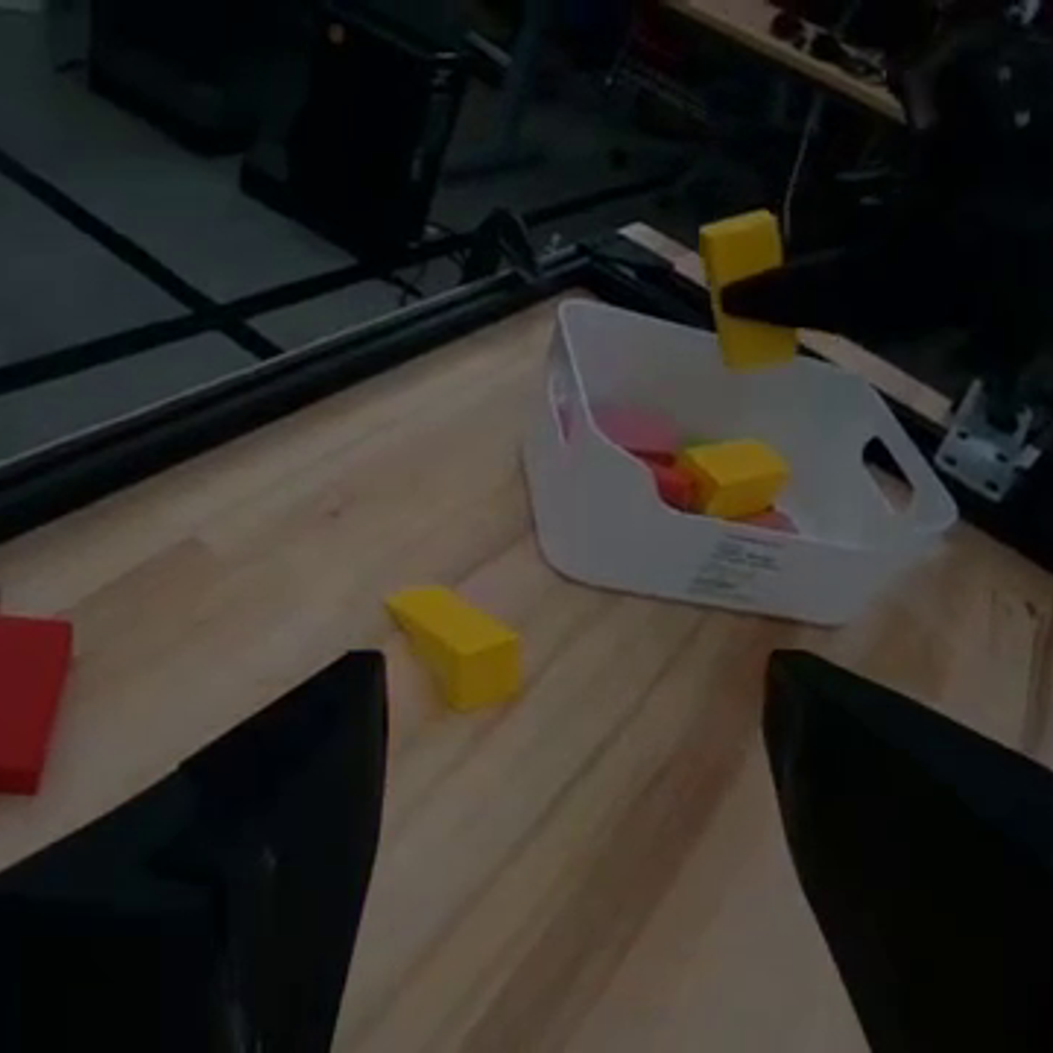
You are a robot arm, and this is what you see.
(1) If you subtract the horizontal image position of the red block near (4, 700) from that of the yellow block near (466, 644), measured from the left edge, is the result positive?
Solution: yes
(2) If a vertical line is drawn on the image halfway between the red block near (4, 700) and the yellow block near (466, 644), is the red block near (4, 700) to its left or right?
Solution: left
